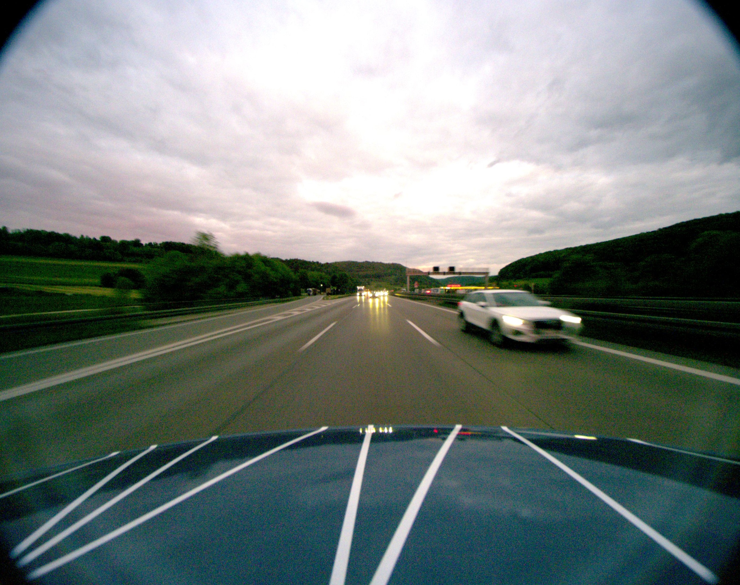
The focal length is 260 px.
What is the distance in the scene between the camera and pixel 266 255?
54.9 meters

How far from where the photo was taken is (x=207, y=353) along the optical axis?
24.9 feet

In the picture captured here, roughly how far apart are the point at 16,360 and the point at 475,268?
6558 centimetres

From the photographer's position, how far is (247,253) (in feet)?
166

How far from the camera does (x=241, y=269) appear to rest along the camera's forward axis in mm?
45363

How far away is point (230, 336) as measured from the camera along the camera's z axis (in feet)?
34.9

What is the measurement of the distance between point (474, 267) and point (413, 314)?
1993 inches

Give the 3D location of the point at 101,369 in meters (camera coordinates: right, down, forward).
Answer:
(-6.38, 1.75, 6.14)

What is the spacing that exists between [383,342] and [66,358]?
30.0 ft

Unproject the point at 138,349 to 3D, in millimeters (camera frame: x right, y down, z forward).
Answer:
(-7449, 1737, 8323)

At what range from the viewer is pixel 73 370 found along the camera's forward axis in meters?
6.17

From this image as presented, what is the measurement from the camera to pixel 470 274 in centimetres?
6245

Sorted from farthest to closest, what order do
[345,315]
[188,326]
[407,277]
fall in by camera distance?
[407,277], [345,315], [188,326]

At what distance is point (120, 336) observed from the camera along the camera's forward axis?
11437mm

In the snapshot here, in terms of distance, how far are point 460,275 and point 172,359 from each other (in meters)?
61.5

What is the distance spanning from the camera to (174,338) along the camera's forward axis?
10.5 m

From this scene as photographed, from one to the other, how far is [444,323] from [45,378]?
1245 centimetres

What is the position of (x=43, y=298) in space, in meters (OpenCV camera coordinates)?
(-99.17, 0.95, 78.52)

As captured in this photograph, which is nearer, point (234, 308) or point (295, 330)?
point (295, 330)

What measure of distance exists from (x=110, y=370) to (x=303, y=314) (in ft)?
46.3

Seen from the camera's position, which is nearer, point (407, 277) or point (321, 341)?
point (321, 341)

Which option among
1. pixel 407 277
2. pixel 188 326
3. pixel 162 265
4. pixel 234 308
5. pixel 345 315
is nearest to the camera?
pixel 188 326
